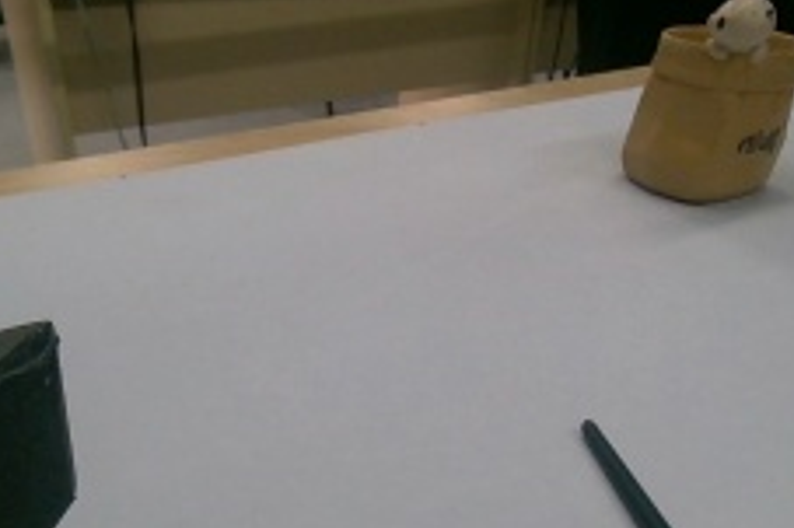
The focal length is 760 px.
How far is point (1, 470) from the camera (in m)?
0.080
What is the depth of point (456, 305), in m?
0.307
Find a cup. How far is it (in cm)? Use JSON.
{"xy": [704, 138], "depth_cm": 38.1}
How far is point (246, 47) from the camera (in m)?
1.616
